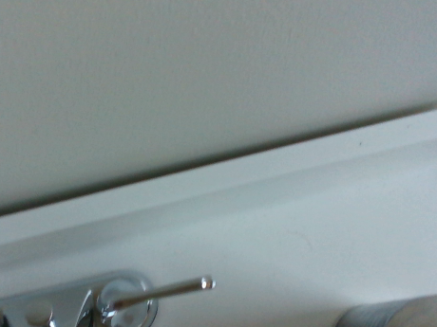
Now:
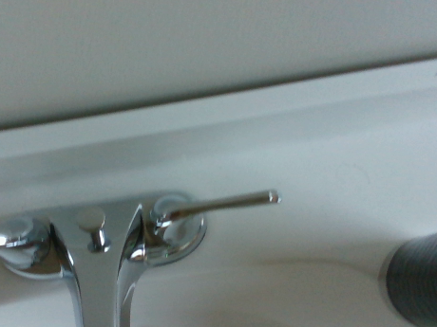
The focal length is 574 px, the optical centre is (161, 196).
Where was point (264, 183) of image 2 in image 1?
[211, 257]
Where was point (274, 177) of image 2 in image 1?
[220, 250]
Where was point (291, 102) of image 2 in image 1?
[229, 181]
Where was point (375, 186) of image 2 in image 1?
[317, 255]
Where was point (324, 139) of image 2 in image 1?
[265, 213]
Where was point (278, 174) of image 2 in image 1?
[224, 249]
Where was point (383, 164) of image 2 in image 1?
[323, 233]
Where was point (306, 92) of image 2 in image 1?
[242, 171]
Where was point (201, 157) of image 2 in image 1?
[149, 238]
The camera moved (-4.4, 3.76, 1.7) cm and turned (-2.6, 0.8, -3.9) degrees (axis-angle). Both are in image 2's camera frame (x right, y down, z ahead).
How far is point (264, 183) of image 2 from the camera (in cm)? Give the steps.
Match in image 1: (211, 257)
Lens distortion: small
Corrected for the turn = (211, 257) rotated by (2.6, -0.8, 3.9) degrees = (199, 234)
Shift in x = 199 − 264 = -65 px
Pixels from centre = 199 − 161 = 38 px
Depth = (focal length × move right − pixels from centre × move ahead) / shift = (574 × (-4.4) − 38 × 1.7) / (-65) = (-2525.6 − 64.6) / (-65) = -2590.2 / (-65) = 39.8 cm
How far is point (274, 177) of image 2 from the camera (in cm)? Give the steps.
Match in image 1: (220, 250)
Lens distortion: small
Corrected for the turn = (220, 250) rotated by (2.6, -0.8, 3.9) degrees = (209, 227)
Shift in x = 209 − 274 = -65 px
Pixels from centre = 209 − 161 = 48 px
Depth = (focal length × move right − pixels from centre × move ahead) / shift = (574 × (-4.4) − 48 × 1.7) / (-65) = (-2525.6 − 81.6) / (-65) = -2607.2 / (-65) = 40.1 cm
